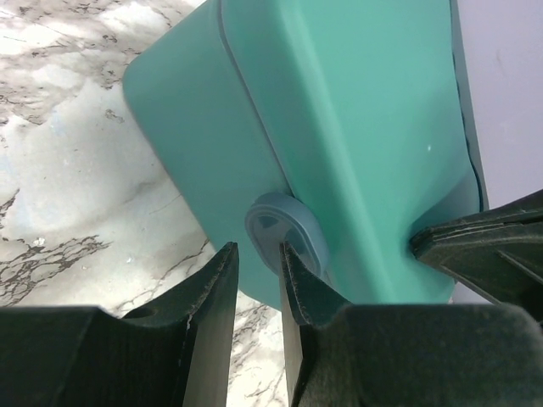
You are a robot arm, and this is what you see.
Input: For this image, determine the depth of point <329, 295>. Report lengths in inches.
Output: It's 3.4 in away.
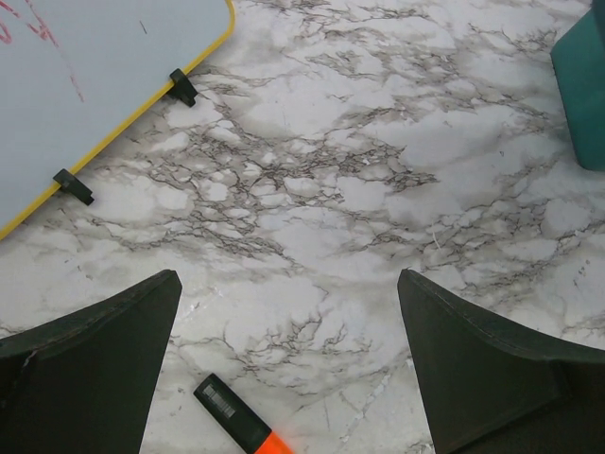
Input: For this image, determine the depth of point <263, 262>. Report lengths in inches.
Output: It's 14.8 in away.
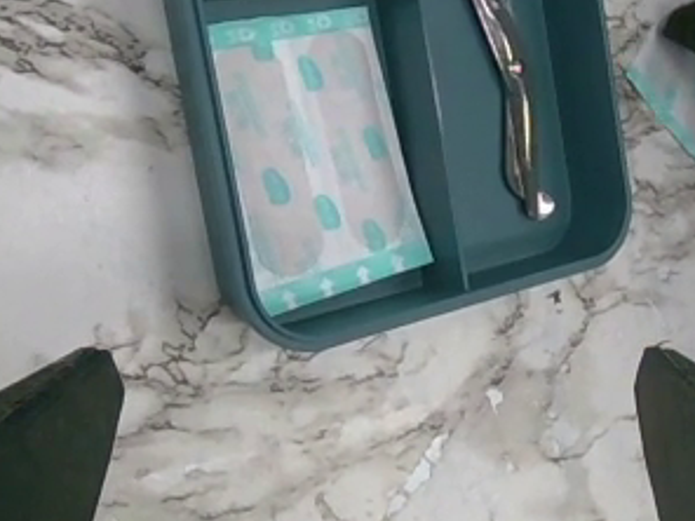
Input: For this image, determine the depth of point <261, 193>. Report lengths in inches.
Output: It's 11.2 in away.
